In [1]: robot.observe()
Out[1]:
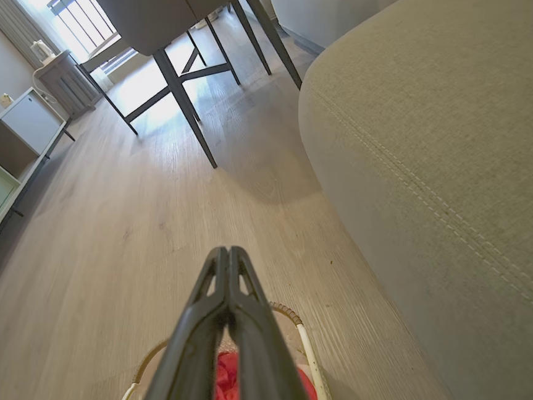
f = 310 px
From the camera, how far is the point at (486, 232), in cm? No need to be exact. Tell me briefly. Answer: Roughly 20 centimeters.
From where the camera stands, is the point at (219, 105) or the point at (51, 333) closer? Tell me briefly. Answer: The point at (51, 333) is closer.
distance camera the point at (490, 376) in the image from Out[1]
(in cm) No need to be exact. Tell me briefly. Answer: 24 centimeters or so.
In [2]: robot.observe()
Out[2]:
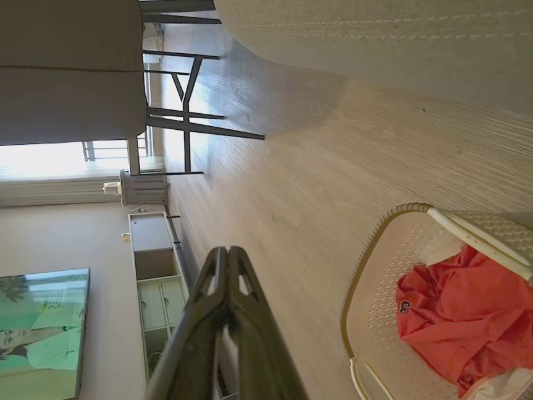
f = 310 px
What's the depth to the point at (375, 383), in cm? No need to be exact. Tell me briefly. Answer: About 47 centimeters from the camera.
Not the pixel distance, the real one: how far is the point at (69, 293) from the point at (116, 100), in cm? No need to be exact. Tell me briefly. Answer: My estimate is 215 centimeters.
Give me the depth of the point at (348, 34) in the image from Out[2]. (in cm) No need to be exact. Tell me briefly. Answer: The camera is 23 centimeters from the point at (348, 34) in the image from Out[2].
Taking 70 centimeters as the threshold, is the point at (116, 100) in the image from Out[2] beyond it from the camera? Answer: Yes
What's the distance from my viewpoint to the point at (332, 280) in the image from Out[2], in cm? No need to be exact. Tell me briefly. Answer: Roughly 80 centimeters from the viewpoint.
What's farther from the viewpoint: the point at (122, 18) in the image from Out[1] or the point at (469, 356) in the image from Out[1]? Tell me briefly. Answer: I'd go with the point at (122, 18) in the image from Out[1].
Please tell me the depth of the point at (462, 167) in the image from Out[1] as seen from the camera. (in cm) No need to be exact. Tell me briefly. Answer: 23 centimeters, roughly.
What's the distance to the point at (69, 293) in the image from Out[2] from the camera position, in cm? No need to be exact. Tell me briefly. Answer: About 229 centimeters from the camera.
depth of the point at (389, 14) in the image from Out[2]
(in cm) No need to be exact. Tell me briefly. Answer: About 19 centimeters.
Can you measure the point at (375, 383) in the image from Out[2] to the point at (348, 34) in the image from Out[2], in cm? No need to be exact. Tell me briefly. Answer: They're about 47 centimeters apart.
